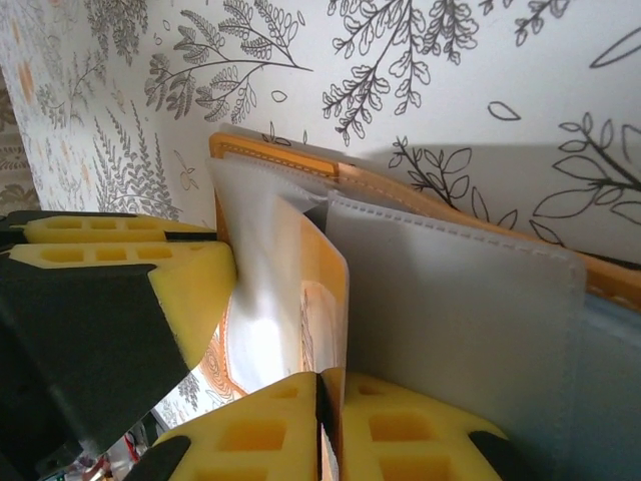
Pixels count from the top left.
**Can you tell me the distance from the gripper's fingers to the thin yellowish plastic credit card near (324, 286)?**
It's 3 centimeters.

